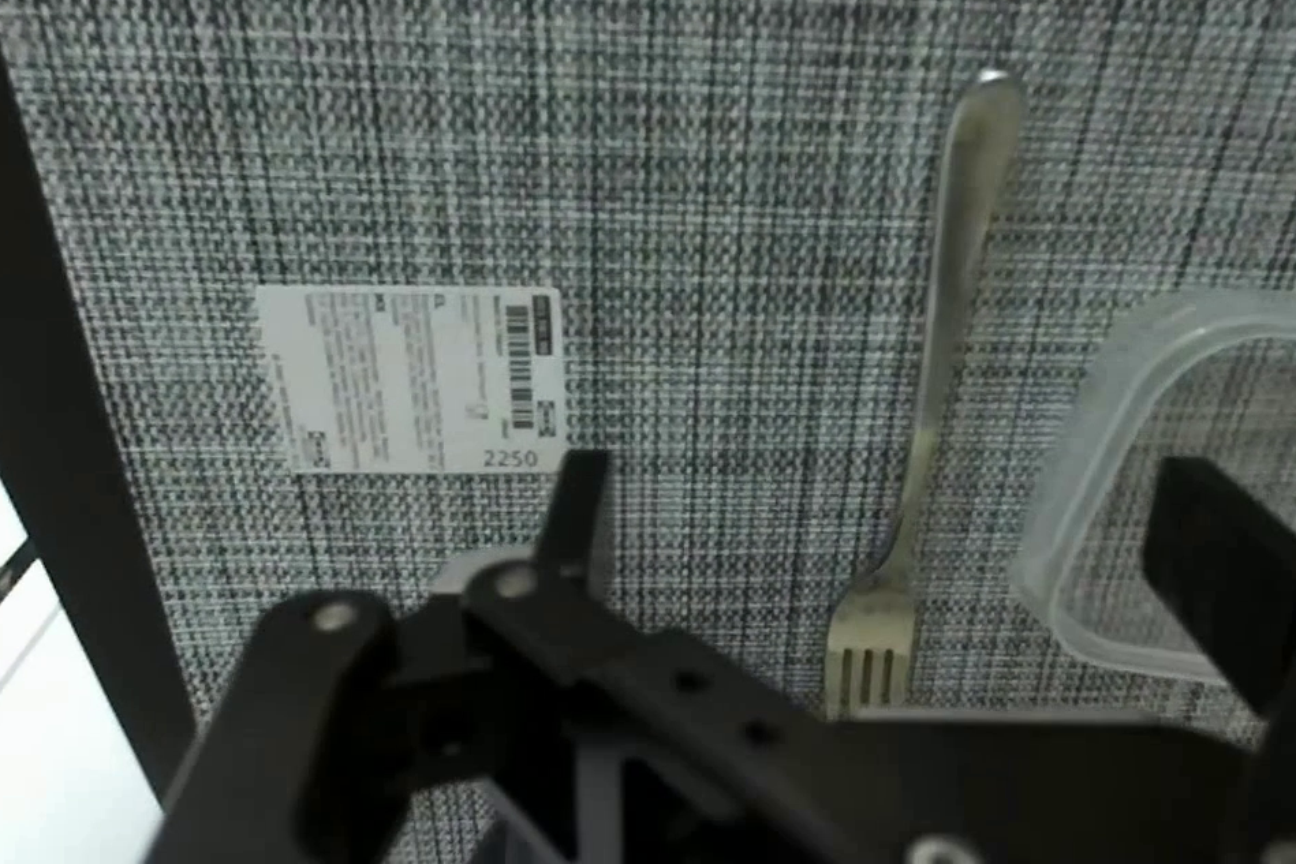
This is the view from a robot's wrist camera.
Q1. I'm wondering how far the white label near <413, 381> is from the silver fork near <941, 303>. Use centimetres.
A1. ~11.1 cm

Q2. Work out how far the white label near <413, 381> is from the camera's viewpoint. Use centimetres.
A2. Approximately 21.1 cm.

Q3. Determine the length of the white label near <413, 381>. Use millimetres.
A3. around 62 mm

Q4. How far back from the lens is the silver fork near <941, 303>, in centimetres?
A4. The depth is 20.4 cm.

